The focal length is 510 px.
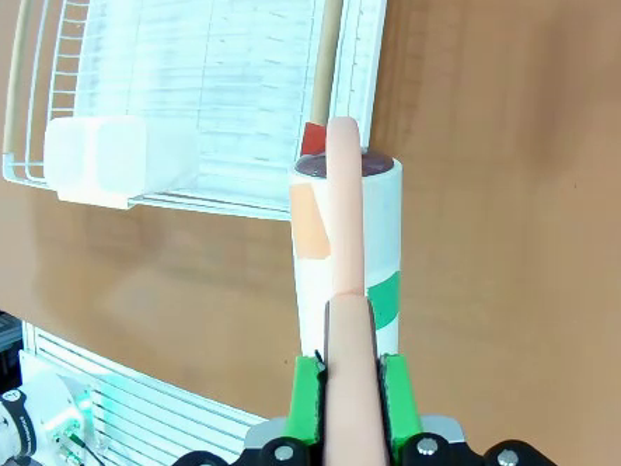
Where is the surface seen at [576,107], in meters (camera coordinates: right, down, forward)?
(0.236, -0.118, 0.402)

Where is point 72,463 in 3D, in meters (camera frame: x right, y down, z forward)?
(-0.475, 0.432, 0.837)

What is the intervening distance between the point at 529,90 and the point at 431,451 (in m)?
0.406

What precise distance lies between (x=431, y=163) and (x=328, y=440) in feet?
1.273

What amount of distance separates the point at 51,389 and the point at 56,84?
0.542 meters

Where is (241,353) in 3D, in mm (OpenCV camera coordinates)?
(-82, 139, 581)

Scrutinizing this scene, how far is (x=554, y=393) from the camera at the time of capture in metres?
0.434

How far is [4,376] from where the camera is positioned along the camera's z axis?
7.466ft

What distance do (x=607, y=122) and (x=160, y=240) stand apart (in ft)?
1.688

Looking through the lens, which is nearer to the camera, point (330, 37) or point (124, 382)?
point (330, 37)

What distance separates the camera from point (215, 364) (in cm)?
60.0

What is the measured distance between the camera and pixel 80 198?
46.0 centimetres

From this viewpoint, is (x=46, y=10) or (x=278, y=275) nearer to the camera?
(x=278, y=275)

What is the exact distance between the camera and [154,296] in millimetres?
630

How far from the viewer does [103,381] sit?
0.826 m

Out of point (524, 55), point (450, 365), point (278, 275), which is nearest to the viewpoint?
point (524, 55)

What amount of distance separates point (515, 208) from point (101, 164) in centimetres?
38.1

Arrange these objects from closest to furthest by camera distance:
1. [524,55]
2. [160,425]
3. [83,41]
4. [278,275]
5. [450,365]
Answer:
[524,55] → [450,365] → [278,275] → [83,41] → [160,425]

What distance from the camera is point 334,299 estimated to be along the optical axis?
0.536 feet

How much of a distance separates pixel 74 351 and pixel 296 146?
612mm

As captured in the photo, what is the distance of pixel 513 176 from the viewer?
0.434 m

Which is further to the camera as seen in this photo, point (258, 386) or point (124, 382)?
point (124, 382)

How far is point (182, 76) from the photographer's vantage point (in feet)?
1.888
